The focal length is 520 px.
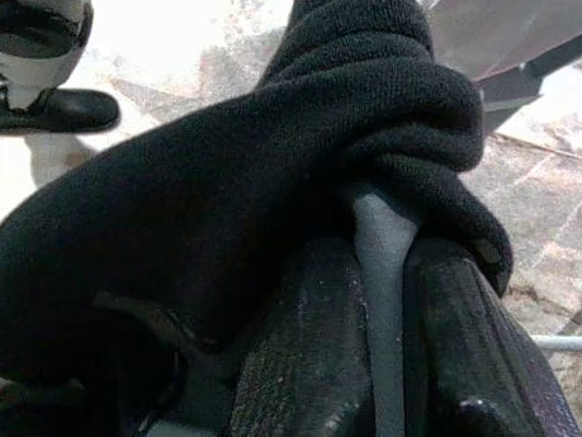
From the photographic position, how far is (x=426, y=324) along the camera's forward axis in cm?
6.5

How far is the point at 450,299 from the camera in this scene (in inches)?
2.61

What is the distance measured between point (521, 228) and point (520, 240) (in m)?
0.026

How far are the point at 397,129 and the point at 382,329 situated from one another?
0.032 meters

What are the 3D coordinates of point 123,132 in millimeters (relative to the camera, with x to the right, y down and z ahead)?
(-259, -135, 823)

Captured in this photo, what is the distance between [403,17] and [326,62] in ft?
0.065

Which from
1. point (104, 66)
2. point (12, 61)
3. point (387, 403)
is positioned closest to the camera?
point (387, 403)

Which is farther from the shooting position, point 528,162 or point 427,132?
point 528,162

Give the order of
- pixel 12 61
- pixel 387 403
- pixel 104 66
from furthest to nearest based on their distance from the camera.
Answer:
pixel 104 66 → pixel 12 61 → pixel 387 403

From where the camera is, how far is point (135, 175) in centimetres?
9.1

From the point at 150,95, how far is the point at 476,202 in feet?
2.733

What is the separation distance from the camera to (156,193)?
91 mm

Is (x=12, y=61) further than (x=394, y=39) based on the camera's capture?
Yes

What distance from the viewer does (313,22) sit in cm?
10.3

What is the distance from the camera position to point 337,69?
0.276 ft

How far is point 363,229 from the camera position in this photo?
7.8 cm

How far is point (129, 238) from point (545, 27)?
527mm

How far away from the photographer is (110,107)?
0.791m

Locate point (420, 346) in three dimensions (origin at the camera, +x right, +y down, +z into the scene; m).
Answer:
(0.017, 0.016, 0.065)

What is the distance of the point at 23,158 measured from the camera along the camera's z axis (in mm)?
765

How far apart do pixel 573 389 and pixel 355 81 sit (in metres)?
1.146

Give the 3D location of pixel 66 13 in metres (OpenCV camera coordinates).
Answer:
(-0.196, -0.180, 0.462)

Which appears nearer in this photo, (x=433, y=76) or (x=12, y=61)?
(x=433, y=76)
